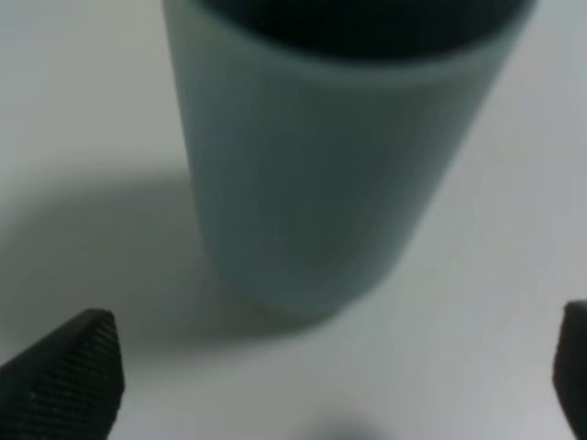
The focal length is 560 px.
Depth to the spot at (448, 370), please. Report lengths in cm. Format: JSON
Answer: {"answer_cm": 18.4}
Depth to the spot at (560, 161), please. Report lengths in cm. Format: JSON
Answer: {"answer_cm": 23.4}
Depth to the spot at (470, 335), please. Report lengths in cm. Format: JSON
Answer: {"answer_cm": 19.1}
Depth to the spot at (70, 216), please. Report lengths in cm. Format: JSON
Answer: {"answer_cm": 19.8}
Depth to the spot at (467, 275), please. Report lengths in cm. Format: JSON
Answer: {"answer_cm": 20.3}
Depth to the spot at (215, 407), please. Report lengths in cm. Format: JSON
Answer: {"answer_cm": 17.0}
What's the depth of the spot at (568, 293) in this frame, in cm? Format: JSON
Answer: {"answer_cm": 20.2}
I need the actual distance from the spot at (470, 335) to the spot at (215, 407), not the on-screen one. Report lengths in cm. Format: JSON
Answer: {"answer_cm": 8.8}
